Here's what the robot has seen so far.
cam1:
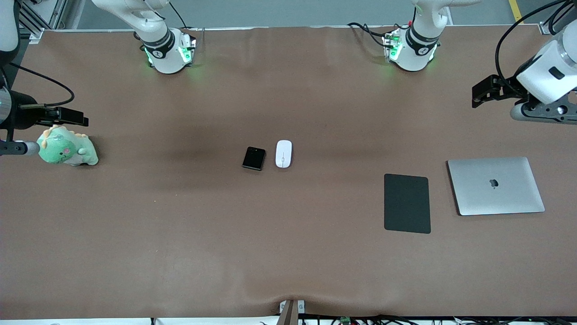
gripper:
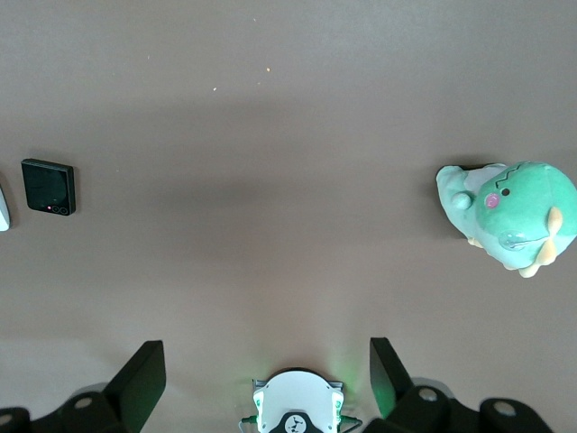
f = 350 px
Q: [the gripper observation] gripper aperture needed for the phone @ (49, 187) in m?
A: around 0.077 meters
